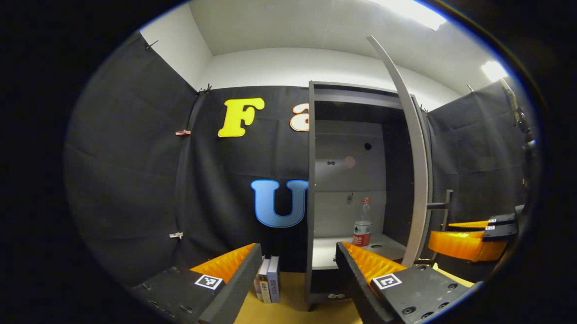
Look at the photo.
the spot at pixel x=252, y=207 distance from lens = 83.6 cm.
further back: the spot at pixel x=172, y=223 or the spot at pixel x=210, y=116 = The spot at pixel x=210, y=116.
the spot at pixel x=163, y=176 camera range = 68.9 cm.
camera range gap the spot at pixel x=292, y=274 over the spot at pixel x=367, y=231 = 29.1 cm.
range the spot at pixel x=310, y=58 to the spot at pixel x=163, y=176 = 144.6 cm.
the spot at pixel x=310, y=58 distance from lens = 107.3 cm.
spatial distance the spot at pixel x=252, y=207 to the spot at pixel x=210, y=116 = 73.2 cm.
